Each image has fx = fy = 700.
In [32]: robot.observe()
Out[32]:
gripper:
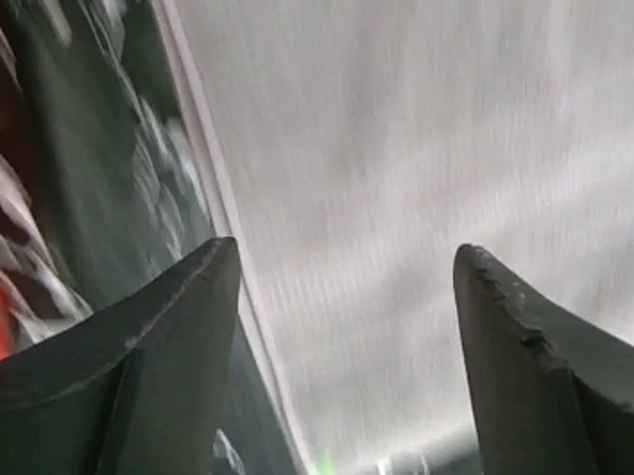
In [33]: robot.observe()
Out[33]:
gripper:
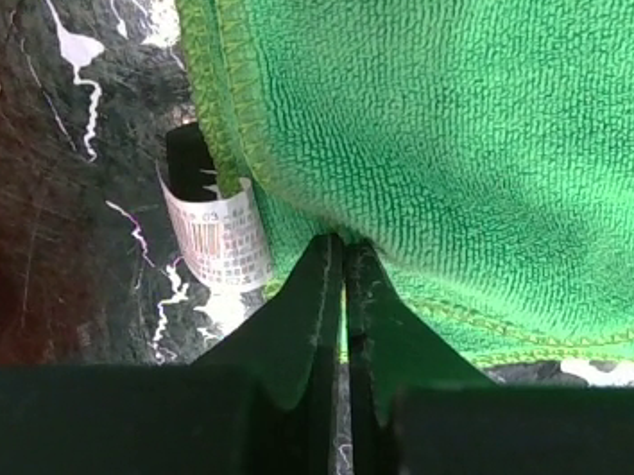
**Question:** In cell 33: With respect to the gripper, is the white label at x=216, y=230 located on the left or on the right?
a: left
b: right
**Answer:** a

